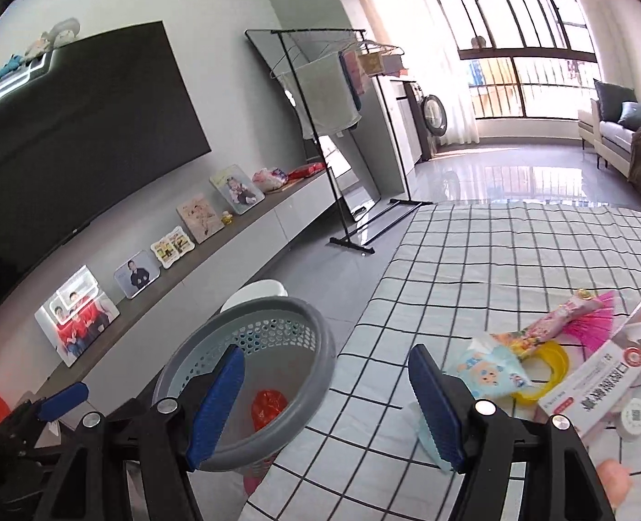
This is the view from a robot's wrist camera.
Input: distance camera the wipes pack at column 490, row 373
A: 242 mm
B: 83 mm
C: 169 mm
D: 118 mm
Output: C
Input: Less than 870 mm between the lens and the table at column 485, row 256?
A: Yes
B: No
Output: A
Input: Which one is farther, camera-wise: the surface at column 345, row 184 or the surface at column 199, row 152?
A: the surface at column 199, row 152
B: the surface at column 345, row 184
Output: B
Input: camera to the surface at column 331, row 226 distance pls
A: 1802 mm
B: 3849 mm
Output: A
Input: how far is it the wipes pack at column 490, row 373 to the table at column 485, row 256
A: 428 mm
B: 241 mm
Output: B
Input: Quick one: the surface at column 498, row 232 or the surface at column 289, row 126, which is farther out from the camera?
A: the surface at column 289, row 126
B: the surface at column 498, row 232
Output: A
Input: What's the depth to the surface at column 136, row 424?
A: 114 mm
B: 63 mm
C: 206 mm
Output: B
